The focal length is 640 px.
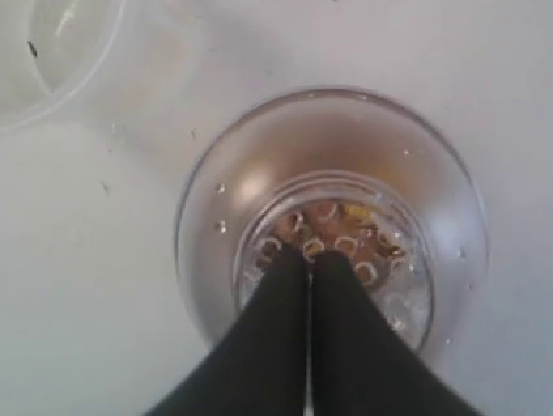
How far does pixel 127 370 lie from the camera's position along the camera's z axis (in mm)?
339

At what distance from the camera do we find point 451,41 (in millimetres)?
311

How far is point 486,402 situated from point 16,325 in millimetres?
238

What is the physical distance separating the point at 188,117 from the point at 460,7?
14.7 centimetres

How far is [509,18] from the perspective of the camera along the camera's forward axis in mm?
308

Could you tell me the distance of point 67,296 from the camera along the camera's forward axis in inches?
13.29

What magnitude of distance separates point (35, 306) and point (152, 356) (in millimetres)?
64

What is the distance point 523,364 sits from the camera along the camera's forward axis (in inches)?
12.76

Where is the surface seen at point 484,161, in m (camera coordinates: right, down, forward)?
(0.103, -0.023, 0.316)

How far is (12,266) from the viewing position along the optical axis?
1.110ft

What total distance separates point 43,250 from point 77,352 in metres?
0.05

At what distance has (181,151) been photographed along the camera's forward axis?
32.7 cm

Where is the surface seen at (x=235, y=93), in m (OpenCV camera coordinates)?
(-0.020, -0.058, 0.321)

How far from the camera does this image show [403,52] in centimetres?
31.3

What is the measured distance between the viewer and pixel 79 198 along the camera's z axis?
33.2 cm

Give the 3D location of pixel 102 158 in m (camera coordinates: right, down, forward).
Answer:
(-0.088, -0.025, 0.330)

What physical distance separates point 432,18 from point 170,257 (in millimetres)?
178

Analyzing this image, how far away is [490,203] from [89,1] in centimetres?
22.4
